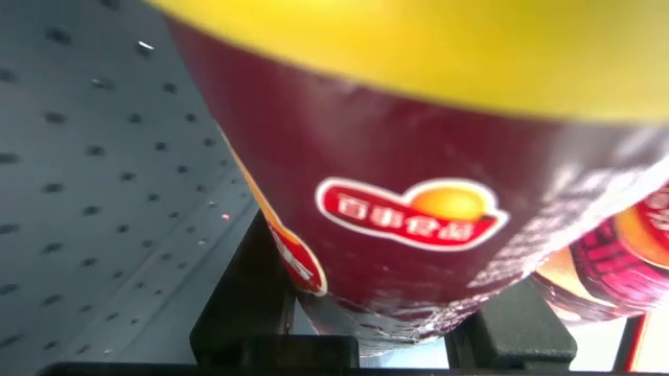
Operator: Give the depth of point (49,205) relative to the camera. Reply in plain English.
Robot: Point (49,205) has a depth from the camera of 15.9 centimetres.
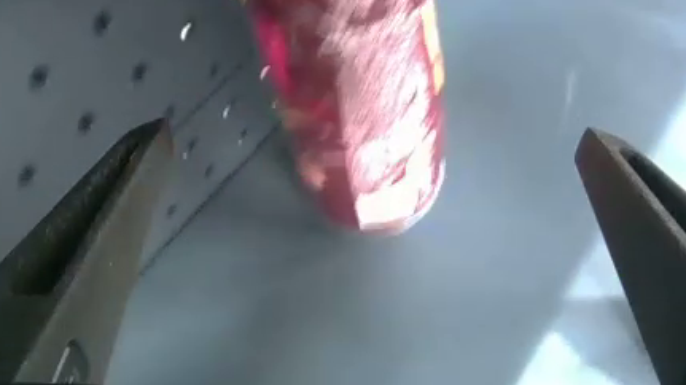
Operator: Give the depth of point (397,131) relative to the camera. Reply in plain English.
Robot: Point (397,131) has a depth from the camera of 16.5 centimetres.
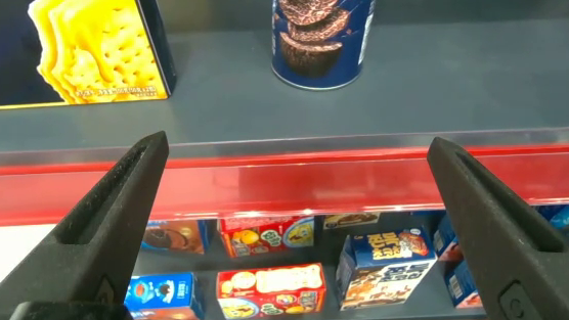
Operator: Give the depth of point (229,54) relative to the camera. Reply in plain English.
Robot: Point (229,54) has a depth from the camera of 26.8 centimetres.
